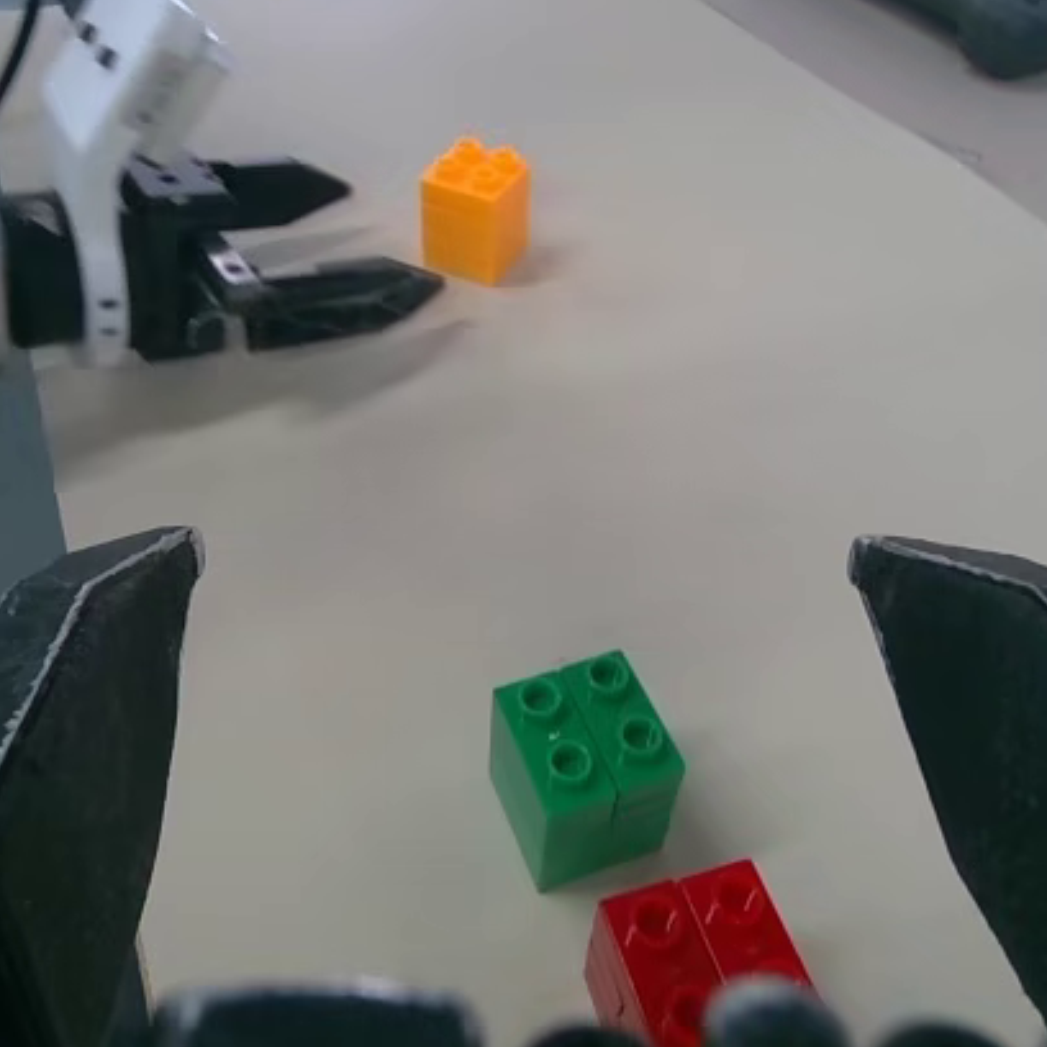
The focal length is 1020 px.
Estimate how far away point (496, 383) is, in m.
0.34
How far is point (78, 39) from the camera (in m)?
0.31
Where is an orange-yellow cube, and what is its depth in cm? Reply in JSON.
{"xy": [473, 193], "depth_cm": 35.8}
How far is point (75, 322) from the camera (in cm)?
31.8
